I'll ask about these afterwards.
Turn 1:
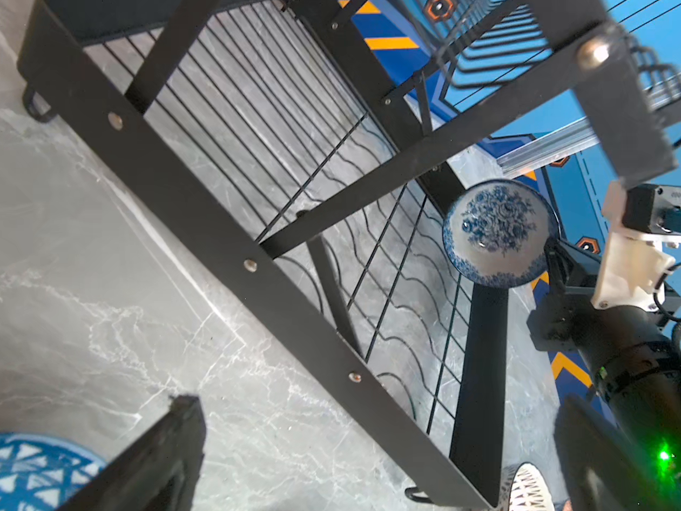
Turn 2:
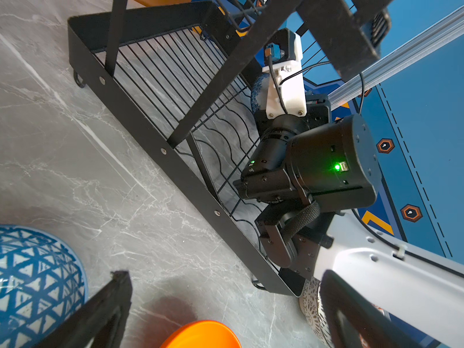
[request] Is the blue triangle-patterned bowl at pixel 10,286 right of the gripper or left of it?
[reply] I'm going with left.
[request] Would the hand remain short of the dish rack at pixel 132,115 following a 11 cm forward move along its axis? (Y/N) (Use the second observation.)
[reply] Y
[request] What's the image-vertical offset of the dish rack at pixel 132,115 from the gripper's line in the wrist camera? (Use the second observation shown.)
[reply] Around 3.8 cm up, I think.
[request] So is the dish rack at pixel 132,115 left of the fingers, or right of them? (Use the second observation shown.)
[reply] That's left.
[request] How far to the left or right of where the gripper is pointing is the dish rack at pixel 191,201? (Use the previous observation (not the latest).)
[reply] Should be 10.2 cm left.
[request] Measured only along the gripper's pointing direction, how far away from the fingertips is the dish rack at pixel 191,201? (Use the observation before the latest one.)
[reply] Estimated 11.9 cm.
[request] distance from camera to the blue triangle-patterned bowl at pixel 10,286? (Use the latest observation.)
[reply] The blue triangle-patterned bowl at pixel 10,286 sits about 16.4 cm away.
